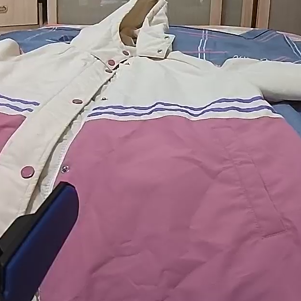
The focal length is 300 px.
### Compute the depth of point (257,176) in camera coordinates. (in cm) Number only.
25.9

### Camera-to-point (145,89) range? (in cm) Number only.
43.7

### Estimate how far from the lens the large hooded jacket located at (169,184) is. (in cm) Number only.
25.8

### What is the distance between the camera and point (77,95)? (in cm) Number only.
43.5

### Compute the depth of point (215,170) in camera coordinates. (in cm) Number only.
26.7

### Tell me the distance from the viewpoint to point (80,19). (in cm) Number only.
126.7

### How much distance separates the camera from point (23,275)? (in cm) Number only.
7.6

